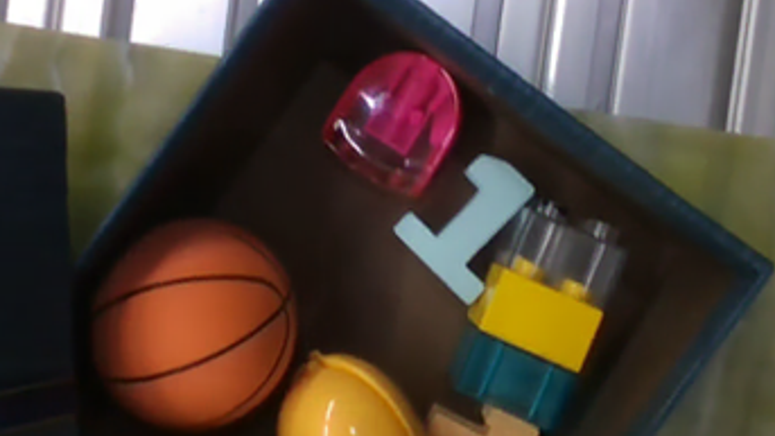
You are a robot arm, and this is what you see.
Query: Compute the position of the yellow-orange toy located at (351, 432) relative to the camera in millimeters. Axis convention: x forward, y left, z up.
Result: 297, 4, -69
Query: In millimeters, what is the displacement from the camera's optical center to the orange basketball? Use the axes x forward, y left, z up.
Result: 273, 46, -33
